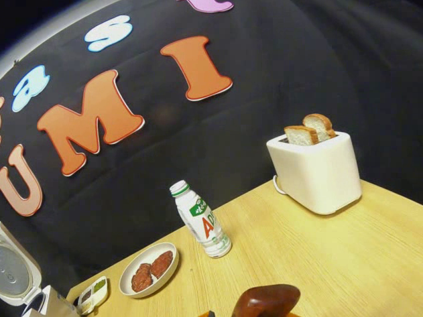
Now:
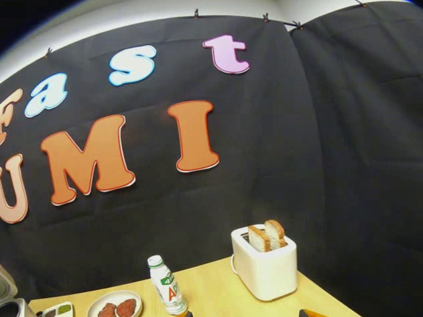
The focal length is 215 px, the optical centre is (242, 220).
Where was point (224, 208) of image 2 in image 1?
[252, 128]
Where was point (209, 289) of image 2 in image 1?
[255, 218]
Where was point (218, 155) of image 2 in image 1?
[230, 78]
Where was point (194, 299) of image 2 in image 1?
[238, 231]
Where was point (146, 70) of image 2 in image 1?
[125, 31]
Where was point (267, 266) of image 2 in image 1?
[320, 163]
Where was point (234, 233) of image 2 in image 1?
[270, 142]
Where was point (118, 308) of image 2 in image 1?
[153, 266]
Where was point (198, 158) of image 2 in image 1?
[208, 84]
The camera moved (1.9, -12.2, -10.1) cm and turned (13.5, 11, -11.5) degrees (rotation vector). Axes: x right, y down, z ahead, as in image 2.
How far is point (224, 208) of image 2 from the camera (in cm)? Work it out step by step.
In image 1: (252, 128)
Lens distortion: too large to triangulate
Depth by eye ~ 83.4 cm
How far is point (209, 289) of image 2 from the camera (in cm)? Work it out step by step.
In image 1: (255, 218)
Lens distortion: too large to triangulate
Depth by eye ~ 62.4 cm
